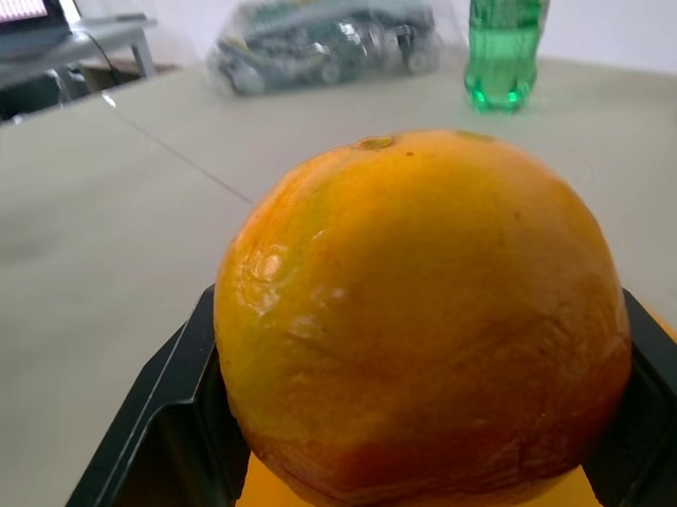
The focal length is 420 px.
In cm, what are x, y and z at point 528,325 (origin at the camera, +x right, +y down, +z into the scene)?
(2.5, 0.9, 5.3)

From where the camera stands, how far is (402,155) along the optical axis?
6.0 cm

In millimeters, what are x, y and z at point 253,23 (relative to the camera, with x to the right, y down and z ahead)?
(-96, -278, 500)

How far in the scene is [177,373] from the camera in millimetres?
61

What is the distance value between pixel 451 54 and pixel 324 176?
0.513m

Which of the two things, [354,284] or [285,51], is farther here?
[285,51]

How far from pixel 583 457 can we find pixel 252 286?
0.054 metres

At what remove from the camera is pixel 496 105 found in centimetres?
38.4

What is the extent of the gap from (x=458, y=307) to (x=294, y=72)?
47.7 cm

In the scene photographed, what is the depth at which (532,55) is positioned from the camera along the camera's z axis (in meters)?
0.363

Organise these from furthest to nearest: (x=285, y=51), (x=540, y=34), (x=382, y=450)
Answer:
(x=285, y=51) > (x=540, y=34) > (x=382, y=450)

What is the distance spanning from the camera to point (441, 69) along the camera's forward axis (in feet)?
1.614

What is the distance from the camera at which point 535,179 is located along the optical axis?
0.199ft

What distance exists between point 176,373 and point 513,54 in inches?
15.54

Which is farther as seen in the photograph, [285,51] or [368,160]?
[285,51]

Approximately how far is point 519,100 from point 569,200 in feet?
1.216

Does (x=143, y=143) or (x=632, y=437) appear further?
(x=143, y=143)

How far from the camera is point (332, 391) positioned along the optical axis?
0.053 metres

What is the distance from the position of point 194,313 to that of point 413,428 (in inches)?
1.64

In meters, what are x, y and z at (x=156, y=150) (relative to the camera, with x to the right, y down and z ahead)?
(-0.178, -0.104, 0.418)

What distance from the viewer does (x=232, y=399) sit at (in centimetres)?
6.1

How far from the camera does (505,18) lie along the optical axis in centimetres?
34.4

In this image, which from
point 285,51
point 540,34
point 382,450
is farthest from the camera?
point 285,51
